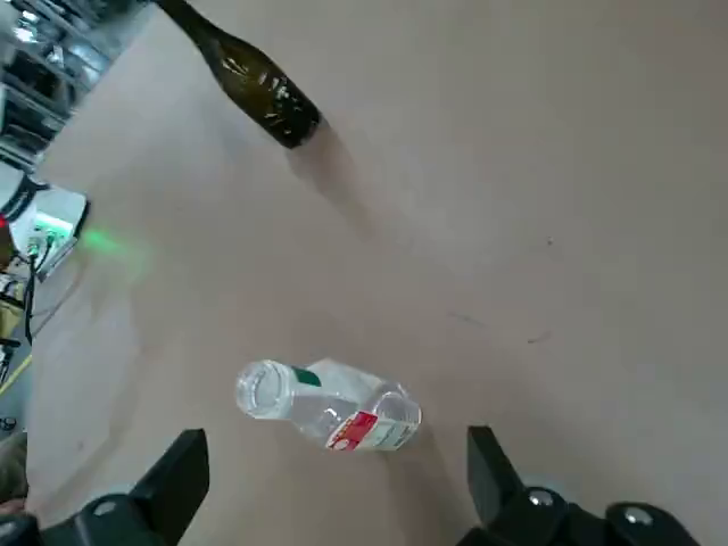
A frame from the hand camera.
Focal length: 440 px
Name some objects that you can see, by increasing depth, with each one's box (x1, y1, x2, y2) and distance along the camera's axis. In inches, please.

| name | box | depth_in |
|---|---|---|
| clear plastic bottle | [237, 359, 422, 450] | 12.5 |
| dark green glass bottle | [156, 0, 321, 148] | 24.7 |

